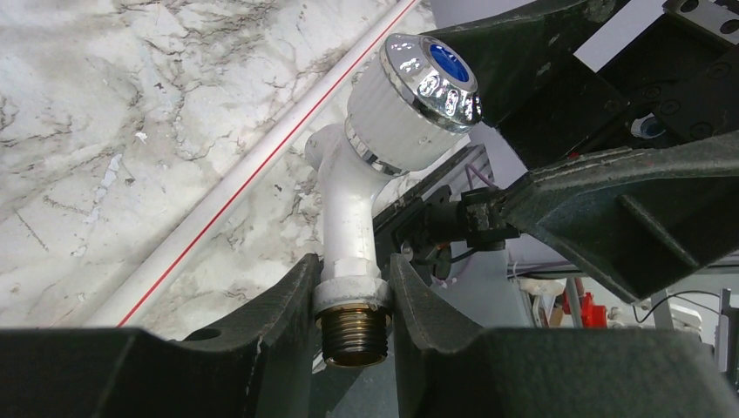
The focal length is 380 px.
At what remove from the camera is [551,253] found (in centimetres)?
82.2

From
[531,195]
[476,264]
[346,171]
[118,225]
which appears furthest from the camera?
[476,264]

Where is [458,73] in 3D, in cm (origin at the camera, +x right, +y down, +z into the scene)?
(2.6, -4.2, 11.3)

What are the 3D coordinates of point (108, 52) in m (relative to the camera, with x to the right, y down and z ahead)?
(-0.196, -0.119, 0.277)

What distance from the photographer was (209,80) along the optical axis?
1.110 feet

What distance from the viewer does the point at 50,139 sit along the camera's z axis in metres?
0.244

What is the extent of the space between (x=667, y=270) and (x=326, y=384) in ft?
1.155

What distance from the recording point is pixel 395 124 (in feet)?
0.358

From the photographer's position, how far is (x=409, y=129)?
109mm

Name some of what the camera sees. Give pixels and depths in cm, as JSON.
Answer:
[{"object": "white faucet", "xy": [350, 218], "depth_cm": 13.0}]

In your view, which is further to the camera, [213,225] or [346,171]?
[213,225]

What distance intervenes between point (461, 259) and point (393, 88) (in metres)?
0.590

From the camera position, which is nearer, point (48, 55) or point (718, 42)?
point (718, 42)

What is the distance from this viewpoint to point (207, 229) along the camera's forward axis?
11.63 inches

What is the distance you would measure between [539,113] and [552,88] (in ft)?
0.044

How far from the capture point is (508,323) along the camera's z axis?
83.2 cm

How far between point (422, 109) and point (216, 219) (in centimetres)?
24.4

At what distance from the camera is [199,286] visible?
0.310 meters
